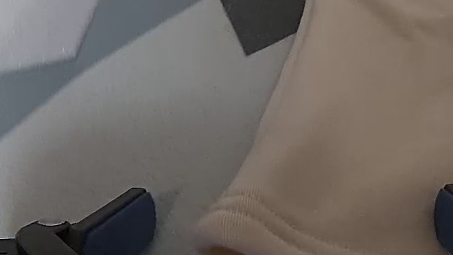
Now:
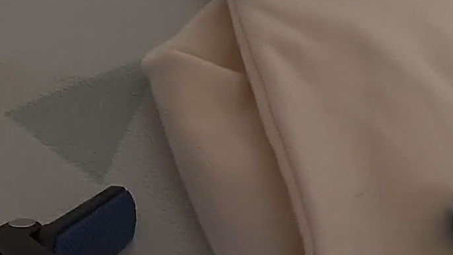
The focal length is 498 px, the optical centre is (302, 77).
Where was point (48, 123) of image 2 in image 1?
out of view
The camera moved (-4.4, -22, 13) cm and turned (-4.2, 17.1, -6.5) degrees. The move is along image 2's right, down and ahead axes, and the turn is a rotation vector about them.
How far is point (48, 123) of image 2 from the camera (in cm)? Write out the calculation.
Same point in image 1: out of view, so can't triangulate
Depth ≈ 15.6 cm
